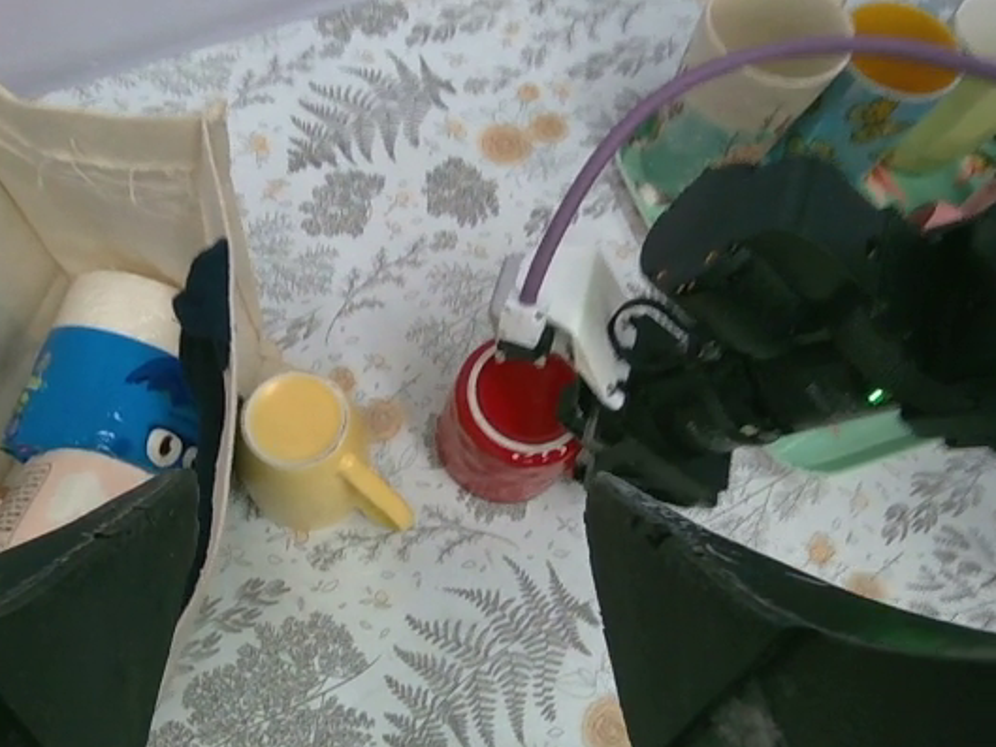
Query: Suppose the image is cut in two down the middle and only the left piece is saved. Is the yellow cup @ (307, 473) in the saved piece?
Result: Yes.
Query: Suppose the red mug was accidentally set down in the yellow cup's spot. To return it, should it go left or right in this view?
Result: Right.
